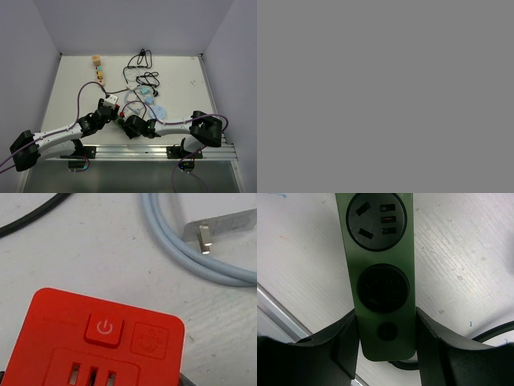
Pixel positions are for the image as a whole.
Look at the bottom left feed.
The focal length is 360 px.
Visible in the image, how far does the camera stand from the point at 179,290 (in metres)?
0.26

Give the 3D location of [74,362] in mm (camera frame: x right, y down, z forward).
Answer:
(-18, 25, 119)

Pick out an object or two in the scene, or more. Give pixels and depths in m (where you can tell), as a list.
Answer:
- red cube plug [103, 362]: 0.120 m
- black cord [39, 210]

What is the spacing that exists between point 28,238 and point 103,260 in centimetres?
6.4

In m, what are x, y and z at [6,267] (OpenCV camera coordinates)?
(-0.095, -0.017, 0.277)

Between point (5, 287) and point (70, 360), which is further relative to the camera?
point (5, 287)

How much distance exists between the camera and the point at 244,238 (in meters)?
0.27

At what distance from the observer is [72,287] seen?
0.27 meters

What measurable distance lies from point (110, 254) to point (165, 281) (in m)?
0.05

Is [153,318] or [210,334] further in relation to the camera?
[210,334]

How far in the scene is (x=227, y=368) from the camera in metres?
0.24

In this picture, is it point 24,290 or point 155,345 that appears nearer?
point 155,345

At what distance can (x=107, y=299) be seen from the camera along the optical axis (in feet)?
0.86

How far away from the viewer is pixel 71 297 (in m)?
0.13

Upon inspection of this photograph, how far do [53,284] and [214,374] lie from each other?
5.22 inches

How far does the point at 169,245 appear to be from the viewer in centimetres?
26.4

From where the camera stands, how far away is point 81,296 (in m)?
0.13

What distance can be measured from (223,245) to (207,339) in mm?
72
